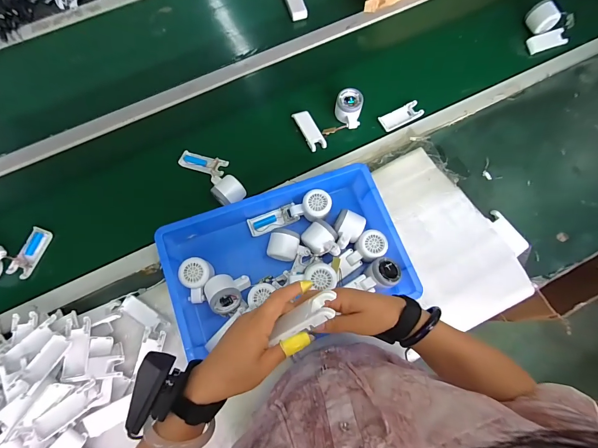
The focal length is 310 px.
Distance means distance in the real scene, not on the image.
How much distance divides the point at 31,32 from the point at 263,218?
78.2 cm

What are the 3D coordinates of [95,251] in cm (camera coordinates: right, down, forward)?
(-46.3, 6.4, 68.9)

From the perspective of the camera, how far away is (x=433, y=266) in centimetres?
65.7

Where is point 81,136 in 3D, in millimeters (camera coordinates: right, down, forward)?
(-490, -195, 698)

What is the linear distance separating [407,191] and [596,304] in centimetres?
129.6

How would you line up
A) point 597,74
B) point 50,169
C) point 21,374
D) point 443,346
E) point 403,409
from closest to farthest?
1. point 403,409
2. point 443,346
3. point 21,374
4. point 50,169
5. point 597,74

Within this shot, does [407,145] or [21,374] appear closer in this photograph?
[21,374]

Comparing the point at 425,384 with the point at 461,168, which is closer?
the point at 425,384

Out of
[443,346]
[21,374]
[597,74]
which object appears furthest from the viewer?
[597,74]

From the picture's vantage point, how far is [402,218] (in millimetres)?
680

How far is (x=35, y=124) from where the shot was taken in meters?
0.73

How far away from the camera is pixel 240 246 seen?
632mm

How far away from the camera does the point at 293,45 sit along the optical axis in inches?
31.95

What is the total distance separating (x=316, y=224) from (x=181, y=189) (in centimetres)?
39.1

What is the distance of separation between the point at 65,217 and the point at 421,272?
78.0 cm

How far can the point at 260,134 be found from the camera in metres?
0.83

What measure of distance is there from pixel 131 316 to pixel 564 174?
0.99 meters

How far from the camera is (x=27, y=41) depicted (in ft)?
2.58

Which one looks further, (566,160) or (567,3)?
(567,3)

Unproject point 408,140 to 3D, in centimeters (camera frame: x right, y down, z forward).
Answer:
(25.2, -19.0, 72.0)

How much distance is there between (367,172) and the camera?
0.61 meters

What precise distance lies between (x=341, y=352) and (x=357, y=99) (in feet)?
1.77

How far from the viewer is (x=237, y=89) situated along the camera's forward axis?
79.6 centimetres
